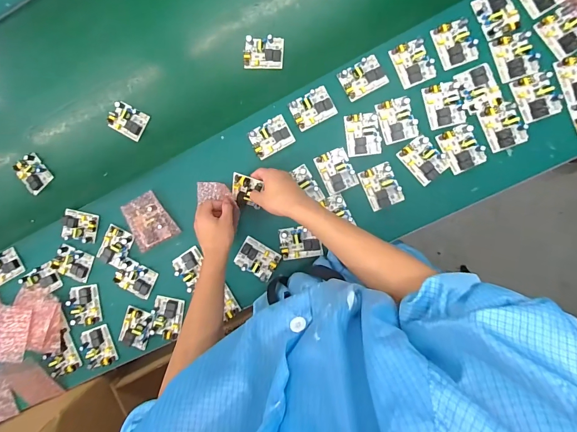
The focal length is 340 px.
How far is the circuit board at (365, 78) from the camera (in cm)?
64.9
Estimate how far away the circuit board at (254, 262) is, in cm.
68.3
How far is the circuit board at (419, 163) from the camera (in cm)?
62.9
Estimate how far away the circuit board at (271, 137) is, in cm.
67.8
